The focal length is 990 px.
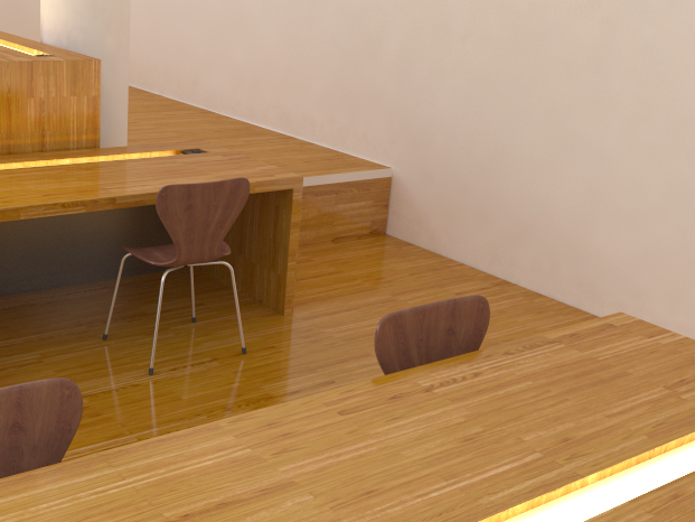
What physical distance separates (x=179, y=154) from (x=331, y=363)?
1236 millimetres

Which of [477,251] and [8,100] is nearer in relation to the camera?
[8,100]

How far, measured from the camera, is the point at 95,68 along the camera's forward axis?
4153mm

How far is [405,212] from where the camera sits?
544 centimetres

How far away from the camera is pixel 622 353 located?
250cm

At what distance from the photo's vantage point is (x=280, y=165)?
5.29 meters

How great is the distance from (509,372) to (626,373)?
11.2 inches

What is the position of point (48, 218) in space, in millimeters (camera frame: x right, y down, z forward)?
(-1274, -179, 4149)

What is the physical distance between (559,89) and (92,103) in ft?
6.85

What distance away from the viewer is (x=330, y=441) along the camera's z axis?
1.91 m

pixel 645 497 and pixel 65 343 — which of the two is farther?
pixel 65 343

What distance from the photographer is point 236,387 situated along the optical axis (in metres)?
3.50

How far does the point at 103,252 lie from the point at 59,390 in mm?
2596

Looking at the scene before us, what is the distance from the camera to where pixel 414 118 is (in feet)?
17.4

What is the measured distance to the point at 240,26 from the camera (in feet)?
20.9

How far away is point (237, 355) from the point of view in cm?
376

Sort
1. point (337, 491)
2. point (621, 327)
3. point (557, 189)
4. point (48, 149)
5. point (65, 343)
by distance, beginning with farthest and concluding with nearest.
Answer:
point (557, 189) > point (48, 149) > point (65, 343) > point (621, 327) > point (337, 491)

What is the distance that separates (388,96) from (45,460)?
3.86 meters

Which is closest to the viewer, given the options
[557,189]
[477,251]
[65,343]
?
[65,343]

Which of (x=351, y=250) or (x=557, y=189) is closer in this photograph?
(x=557, y=189)

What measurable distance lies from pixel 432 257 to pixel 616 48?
1436 mm

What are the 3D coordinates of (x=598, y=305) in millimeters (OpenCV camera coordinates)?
(1122, 198, 4575)

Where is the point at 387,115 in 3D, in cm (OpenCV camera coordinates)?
(22, -79, 544)
